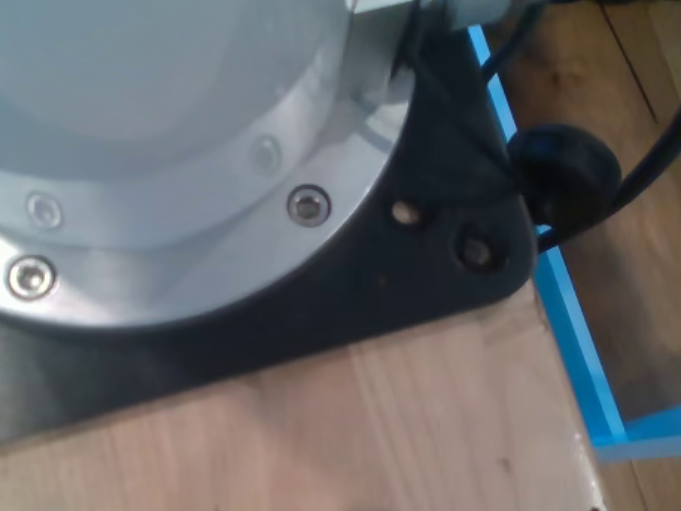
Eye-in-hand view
The spot at pixel <18, 240> closer than 0.23 m to the lens? (yes/no)
yes
I need to know which of the spot at pixel <637, 365> and the spot at pixel <155, 189> is farther from the camera.
spot at pixel <637, 365>
Does the spot at pixel <467, 116> or the spot at pixel <134, 166> sit farther from the camera?
spot at pixel <467, 116>
Which sits further from the lens, the spot at pixel <613, 344> or the spot at pixel <11, 166>?
spot at pixel <613, 344>
Can you estimate how far the spot at pixel <18, 240> is from the spot at pixel <155, 189> (m)?
0.033
